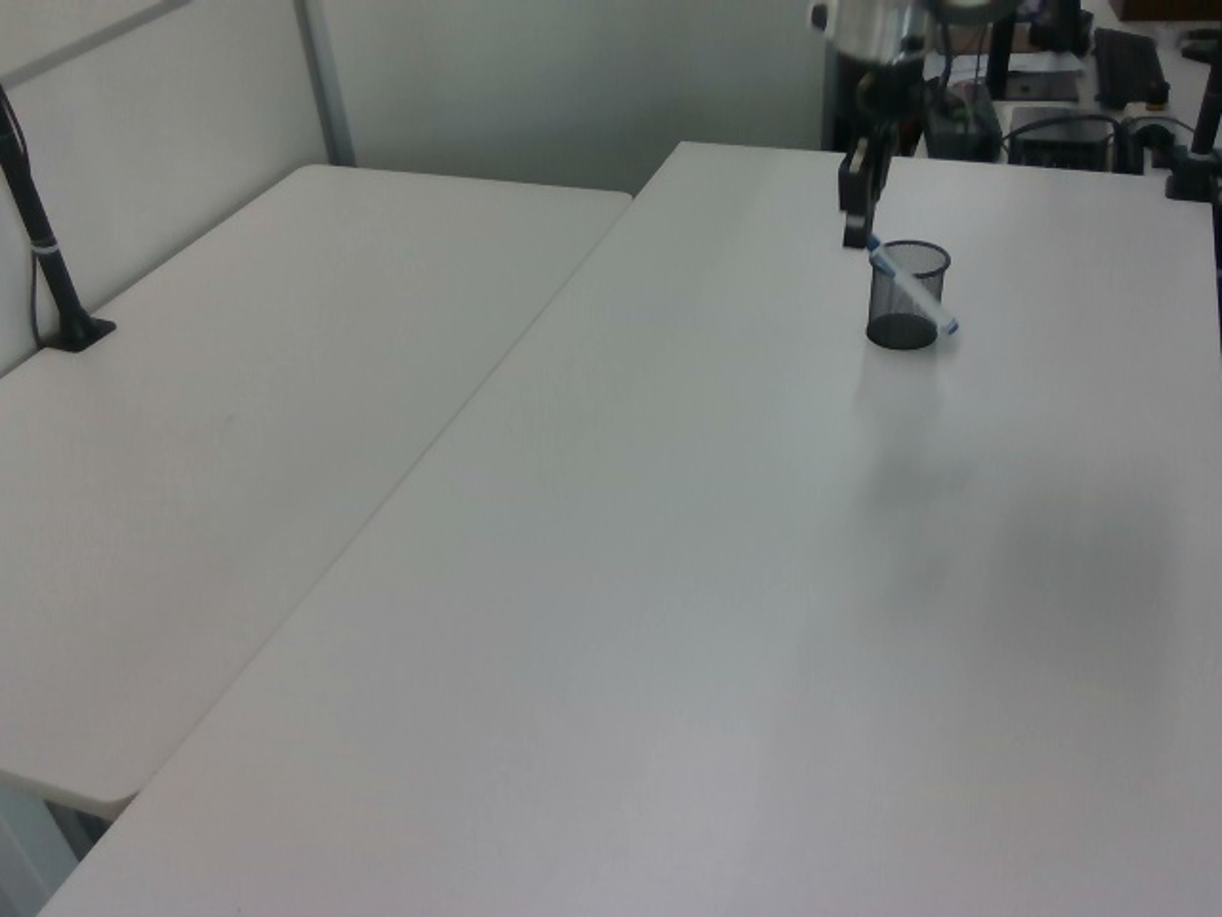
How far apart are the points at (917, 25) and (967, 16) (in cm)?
11.1
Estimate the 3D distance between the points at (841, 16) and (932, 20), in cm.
7.6
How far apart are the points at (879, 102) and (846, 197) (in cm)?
9.0
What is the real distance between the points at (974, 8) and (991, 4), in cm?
1.2
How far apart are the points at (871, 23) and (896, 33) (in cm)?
2.2
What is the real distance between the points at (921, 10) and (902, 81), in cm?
6.0
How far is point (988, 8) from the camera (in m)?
0.86
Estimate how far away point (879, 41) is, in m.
0.98
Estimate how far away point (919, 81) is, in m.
1.02
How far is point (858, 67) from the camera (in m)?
1.01
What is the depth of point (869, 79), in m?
1.01
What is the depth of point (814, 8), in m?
1.06
